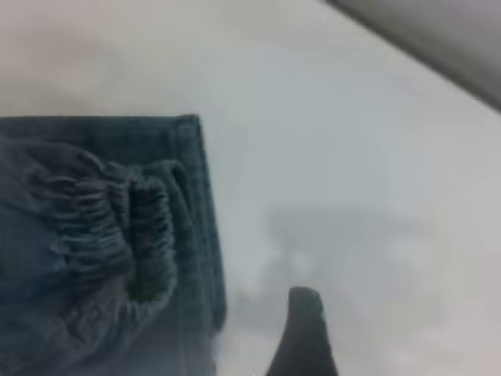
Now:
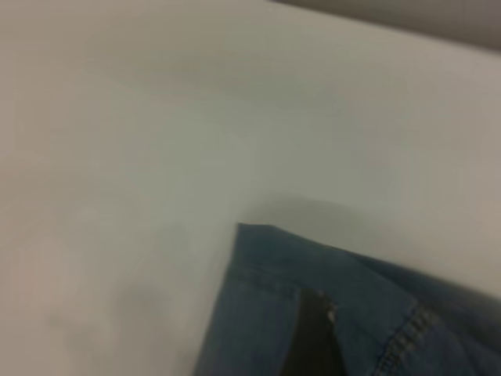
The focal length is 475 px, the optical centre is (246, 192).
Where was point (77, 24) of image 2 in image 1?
out of view
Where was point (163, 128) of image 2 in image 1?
out of view
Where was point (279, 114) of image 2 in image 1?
out of view
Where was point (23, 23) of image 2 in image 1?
out of view
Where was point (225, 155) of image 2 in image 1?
out of view
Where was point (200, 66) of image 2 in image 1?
out of view
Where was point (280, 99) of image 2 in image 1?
out of view
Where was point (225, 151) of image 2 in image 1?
out of view
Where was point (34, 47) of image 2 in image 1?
out of view
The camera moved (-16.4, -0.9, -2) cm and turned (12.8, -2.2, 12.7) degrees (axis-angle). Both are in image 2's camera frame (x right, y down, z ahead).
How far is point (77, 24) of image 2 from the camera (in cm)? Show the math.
In image 1: out of view, so can't triangulate
Depth ≈ 39.0 cm
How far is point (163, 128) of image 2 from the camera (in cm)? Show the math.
In image 1: out of view, so can't triangulate
Depth ≈ 36.0 cm
